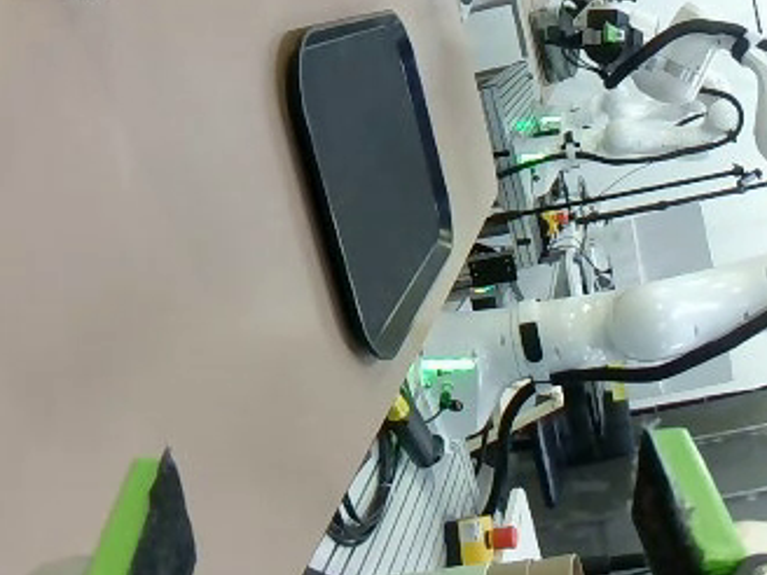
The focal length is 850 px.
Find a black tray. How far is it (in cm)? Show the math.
Location: (356, 101)
Edge pixels: (337, 24), (411, 321)
Size in the image = √((411 - 337)² + (321 - 24)²) = 306 px
Real size ≈ 27.4 cm
Depth = focal length × real size / size in the image = 850 × 27.4 / 306 = 76.1 cm
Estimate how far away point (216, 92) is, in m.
0.492
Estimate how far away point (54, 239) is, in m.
0.321
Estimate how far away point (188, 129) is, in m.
0.451
